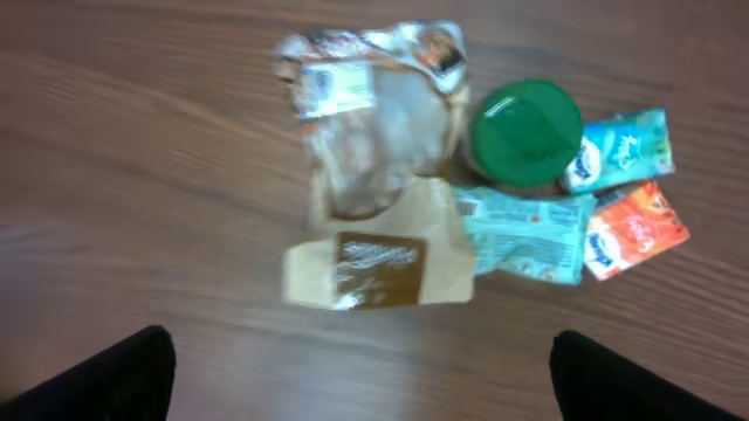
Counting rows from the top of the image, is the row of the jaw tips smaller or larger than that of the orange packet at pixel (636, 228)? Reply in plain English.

The row number is larger for the jaw tips.

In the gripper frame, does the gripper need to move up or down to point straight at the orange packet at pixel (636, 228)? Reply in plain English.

In the gripper's own frame, the vertical direction toward the orange packet at pixel (636, 228) is down.

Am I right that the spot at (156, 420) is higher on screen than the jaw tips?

No.

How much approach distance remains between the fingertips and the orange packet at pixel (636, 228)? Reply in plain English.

Along the tool axis, the orange packet at pixel (636, 228) sits beyond the tool tip by 182 millimetres.

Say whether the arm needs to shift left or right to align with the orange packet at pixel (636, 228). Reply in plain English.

In this image, the orange packet at pixel (636, 228) sits on the gripper's right.

